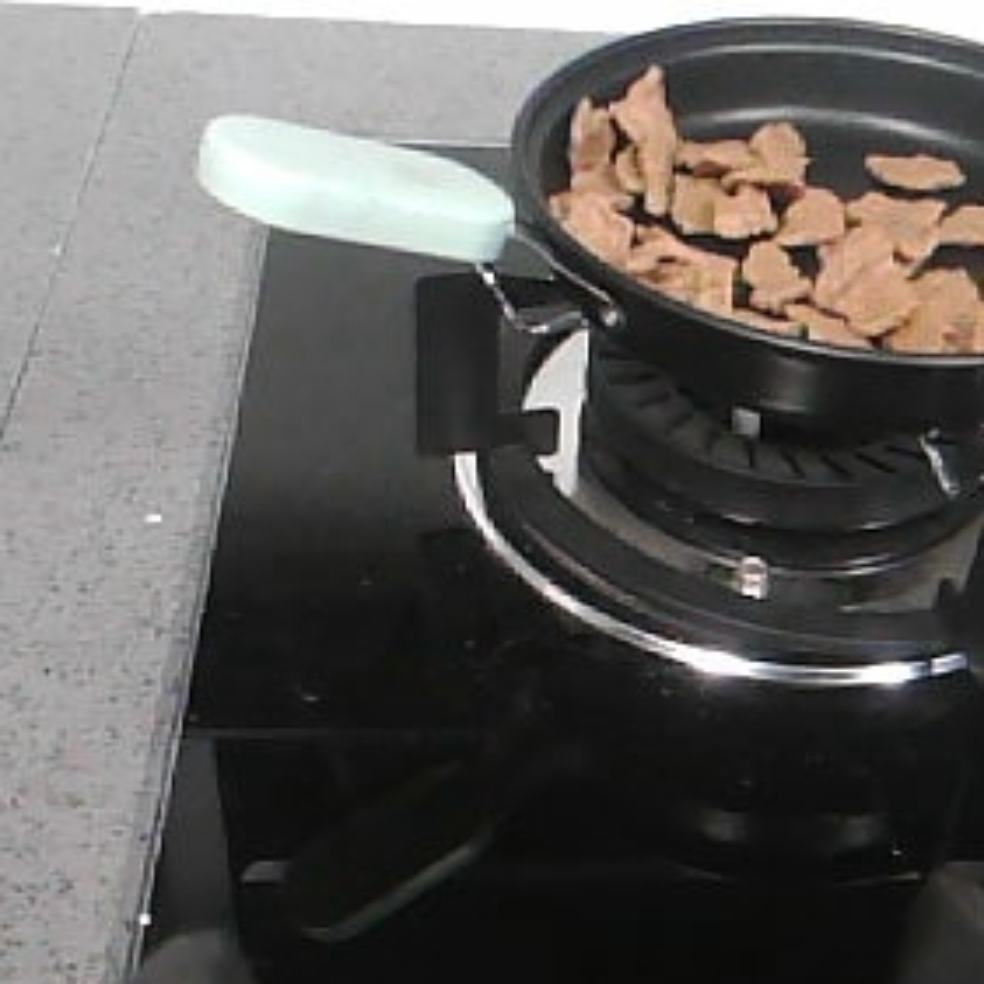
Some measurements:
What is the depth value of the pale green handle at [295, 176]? Approximately 319 millimeters.
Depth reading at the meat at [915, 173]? I'd say 447 millimeters.
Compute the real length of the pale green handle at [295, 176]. I make the pale green handle at [295, 176] about 62 millimeters.
